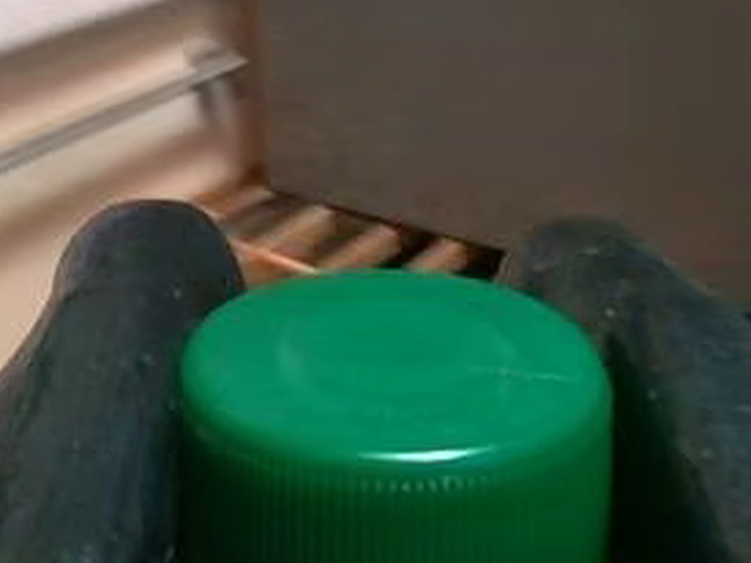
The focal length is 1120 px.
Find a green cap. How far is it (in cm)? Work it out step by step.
Position in the image: (394, 512)
Endpoints: (180, 517), (608, 529)
Apparent size = √((608 - 180)² + (529 - 517)²) = 428 px
Real size ≈ 2.5 cm
Distance from the camera = focal length · real size / apparent size = 1120 · 2.5 / 428 = 6.5 cm
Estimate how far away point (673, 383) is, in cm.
6.9
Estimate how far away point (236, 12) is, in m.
0.69
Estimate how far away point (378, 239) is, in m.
0.65
